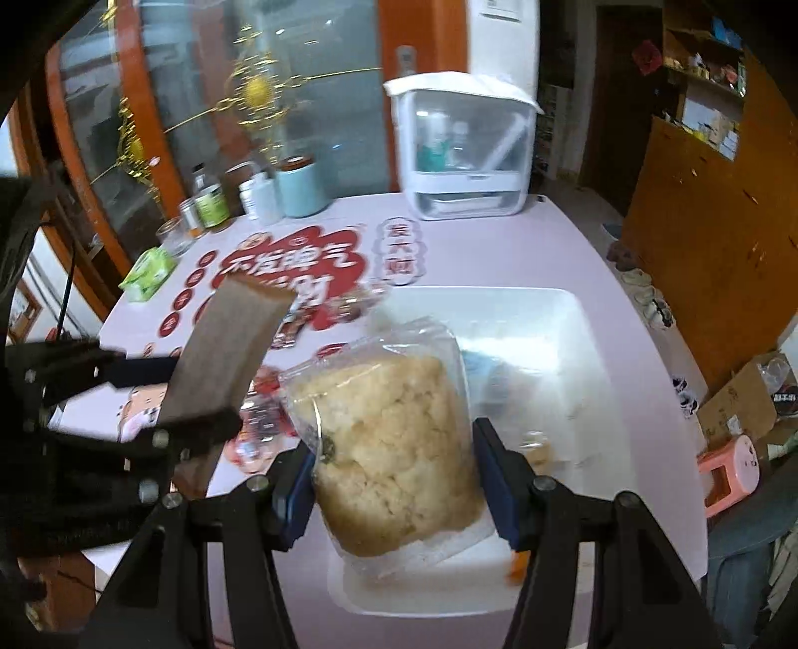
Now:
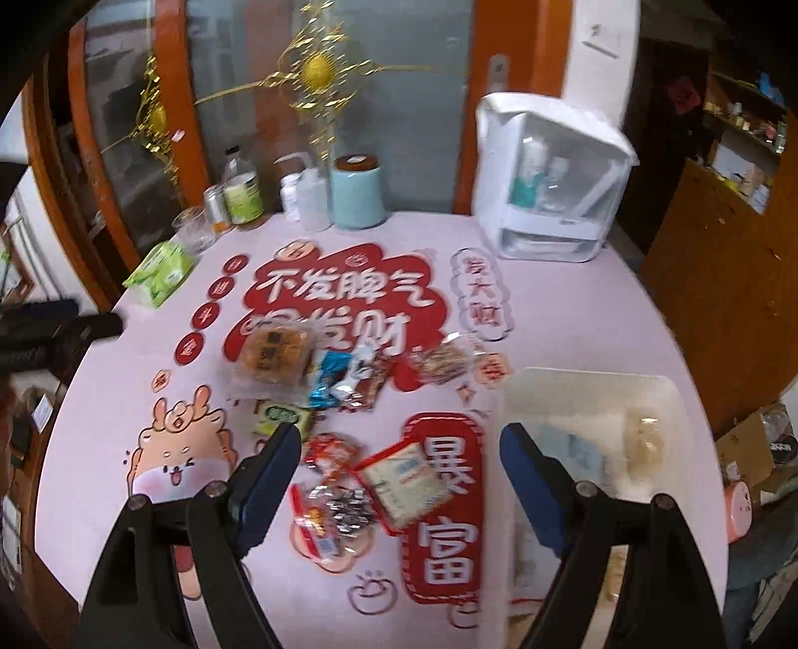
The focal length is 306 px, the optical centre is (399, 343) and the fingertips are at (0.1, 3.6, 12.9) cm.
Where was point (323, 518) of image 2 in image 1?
[246, 426]
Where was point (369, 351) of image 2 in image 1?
[296, 304]
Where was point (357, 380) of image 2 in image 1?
[282, 325]
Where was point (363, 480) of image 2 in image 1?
[275, 394]
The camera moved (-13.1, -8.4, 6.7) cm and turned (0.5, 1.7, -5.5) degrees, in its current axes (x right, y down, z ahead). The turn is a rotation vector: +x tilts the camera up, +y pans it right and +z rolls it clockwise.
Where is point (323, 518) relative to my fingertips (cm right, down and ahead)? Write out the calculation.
Match in image 1: (246, 426)
Lens distortion: too large to triangulate
Depth by eye ~ 24.9 cm
Right of the camera ~ -7.2 cm
Down from the camera ~ 16.6 cm
Offset = (right, down, depth) - fingertips = (-7.2, 16.6, 24.9) - (0.1, 3.6, 12.9) = (-7.3, 13.0, 12.0) cm
Between the fingers? no
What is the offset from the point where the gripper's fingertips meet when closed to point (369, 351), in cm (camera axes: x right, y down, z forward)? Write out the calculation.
Match in image 1: (296, 304)
Lens distortion: too large to triangulate
Depth by eye ~ 38.4 cm
Right of the camera = (x - centre x) * depth / focal length = (369 - 399) * 38.4 / 306 = -3.8 cm
Down from the camera = (y - centre y) * depth / focal length = (351 - 343) * 38.4 / 306 = 1.0 cm
Offset = (right, down, depth) - fingertips = (-3.8, 1.0, 38.4) - (0.1, 3.6, 12.9) = (-3.9, -2.6, 25.5) cm
Between the fingers? no
